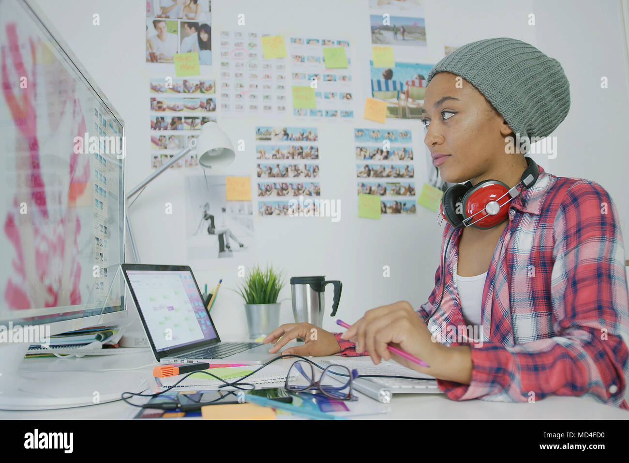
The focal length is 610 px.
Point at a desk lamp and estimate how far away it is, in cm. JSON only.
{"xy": [206, 157], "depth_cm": 175.8}
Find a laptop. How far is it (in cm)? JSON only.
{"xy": [183, 319], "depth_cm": 147.1}
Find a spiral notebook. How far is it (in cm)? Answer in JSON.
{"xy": [226, 376], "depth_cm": 108.5}
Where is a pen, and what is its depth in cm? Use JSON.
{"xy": [291, 408], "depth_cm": 83.9}
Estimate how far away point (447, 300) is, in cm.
147.3
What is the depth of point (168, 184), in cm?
187.5
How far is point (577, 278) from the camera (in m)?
1.045
